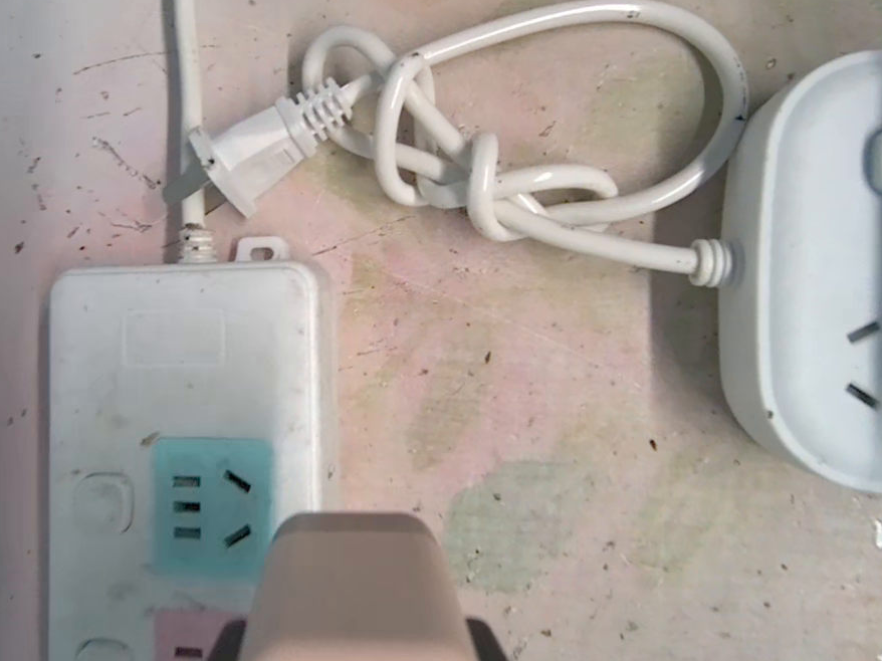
nearer item, the pinkish-tan plug vs the pink socket seen at [179, 654]:
the pinkish-tan plug
the teal socket seen at [212, 498] width:
1.3 in
the strip camera distance:
7.2 in
